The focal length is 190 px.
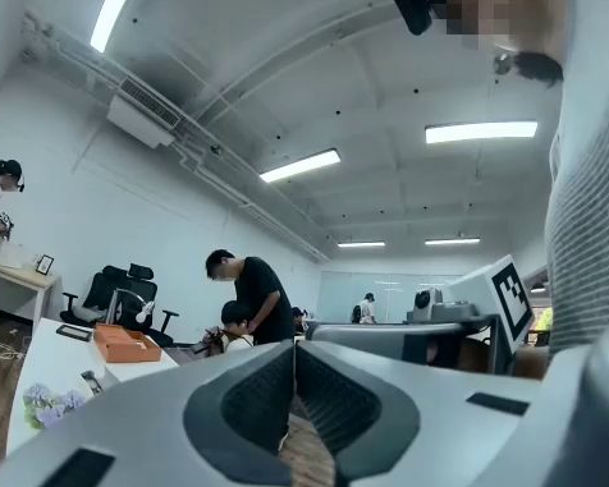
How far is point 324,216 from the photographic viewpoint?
5.723 metres

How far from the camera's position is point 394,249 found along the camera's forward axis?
5299mm

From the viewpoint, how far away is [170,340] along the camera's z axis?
5.799 feet

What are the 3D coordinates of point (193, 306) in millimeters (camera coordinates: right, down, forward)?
(-1923, 1110, 2955)

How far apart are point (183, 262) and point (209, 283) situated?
24.95 inches

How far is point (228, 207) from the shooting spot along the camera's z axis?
3.694m

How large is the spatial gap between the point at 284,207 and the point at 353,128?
8.566ft

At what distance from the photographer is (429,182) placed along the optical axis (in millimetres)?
3427

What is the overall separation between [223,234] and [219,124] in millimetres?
2032

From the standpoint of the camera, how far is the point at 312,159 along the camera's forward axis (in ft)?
7.370

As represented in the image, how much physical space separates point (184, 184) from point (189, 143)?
2.677ft

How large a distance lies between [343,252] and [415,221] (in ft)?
7.594

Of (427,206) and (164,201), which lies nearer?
(164,201)

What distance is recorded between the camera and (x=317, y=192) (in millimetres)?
4415

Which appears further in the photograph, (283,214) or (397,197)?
(283,214)

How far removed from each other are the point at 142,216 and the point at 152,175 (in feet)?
2.237

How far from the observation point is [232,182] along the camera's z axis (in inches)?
131.72

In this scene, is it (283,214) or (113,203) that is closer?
(113,203)

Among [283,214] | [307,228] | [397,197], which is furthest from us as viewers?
[307,228]

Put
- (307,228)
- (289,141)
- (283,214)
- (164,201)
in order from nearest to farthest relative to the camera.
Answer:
(164,201)
(289,141)
(283,214)
(307,228)

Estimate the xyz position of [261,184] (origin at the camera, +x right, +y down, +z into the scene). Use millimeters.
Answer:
(-909, -1269, 3944)

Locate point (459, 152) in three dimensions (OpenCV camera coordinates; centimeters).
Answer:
(258.6, -148.3, 255.2)

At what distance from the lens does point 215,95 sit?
202.7cm
